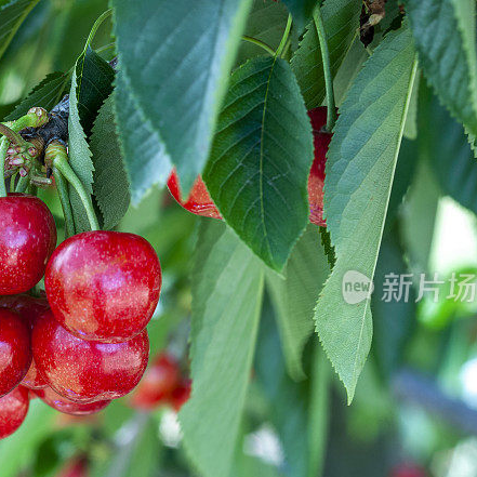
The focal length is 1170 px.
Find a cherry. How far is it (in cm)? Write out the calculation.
Pixel: (318, 166)
Edges: (316, 224), (321, 106)
Size in pixels = √((321 − 316)² + (224 − 106)²) = 118 px
True size ≈ 2.6 cm
Distance = focal length × true size / size in pixels = 1170 × 2.6 / 118 = 25.8 cm
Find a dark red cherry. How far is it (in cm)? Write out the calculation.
Pixel: (87, 362)
Edges: (32, 350), (142, 374)
Size in pixels = √((142 − 32)² + (374 − 350)²) = 113 px
True size ≈ 2.4 cm
Distance = focal length × true size / size in pixels = 1170 × 2.4 / 113 = 24.8 cm
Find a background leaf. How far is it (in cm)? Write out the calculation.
Pixel: (263, 158)
Edges: (263, 56), (269, 266)
Size in pixels = √((269 − 263)² + (266 − 56)²) = 210 px
True size ≈ 4.2 cm
Distance = focal length × true size / size in pixels = 1170 × 4.2 / 210 = 23.4 cm
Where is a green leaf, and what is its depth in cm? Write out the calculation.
Pixel: (363, 199)
Edges: (347, 394), (386, 37)
Size in pixels = √((386 − 347)² + (394 − 37)²) = 359 px
True size ≈ 7.7 cm
Distance = focal length × true size / size in pixels = 1170 × 7.7 / 359 = 25.1 cm
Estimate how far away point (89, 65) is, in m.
0.26
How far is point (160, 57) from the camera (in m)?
0.21
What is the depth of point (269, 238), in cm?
23.2
